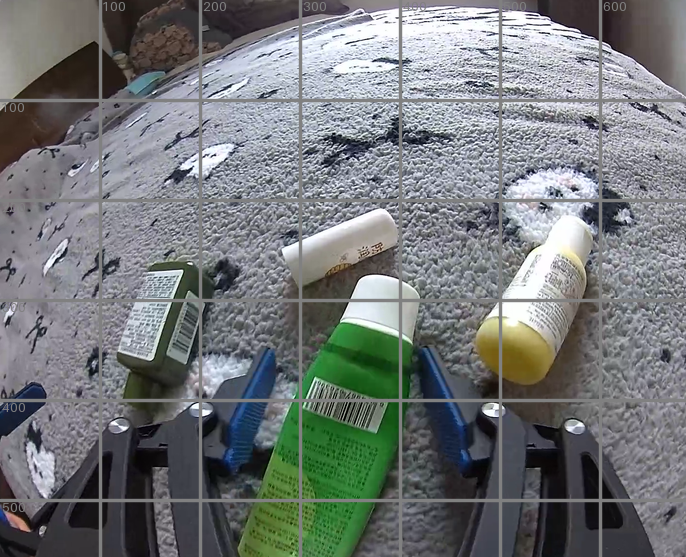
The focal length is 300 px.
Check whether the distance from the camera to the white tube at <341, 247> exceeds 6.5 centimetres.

yes

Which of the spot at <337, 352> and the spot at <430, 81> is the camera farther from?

spot at <430, 81>

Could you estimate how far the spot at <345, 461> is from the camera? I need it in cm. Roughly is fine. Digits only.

9

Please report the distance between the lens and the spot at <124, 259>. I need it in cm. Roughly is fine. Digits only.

21

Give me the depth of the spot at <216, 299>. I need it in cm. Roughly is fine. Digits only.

16

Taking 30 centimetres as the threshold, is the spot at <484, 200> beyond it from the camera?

no

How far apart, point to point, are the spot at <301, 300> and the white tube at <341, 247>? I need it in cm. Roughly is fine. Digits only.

3

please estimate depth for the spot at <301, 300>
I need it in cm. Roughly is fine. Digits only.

14

